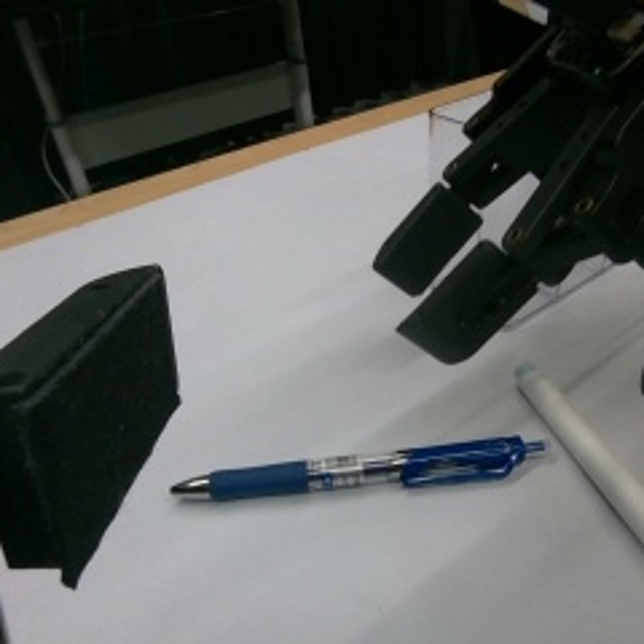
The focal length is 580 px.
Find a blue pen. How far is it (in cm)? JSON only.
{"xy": [481, 460], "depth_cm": 23.2}
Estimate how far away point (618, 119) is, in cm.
15.0
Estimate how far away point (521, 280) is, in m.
0.174
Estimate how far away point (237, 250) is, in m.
0.394
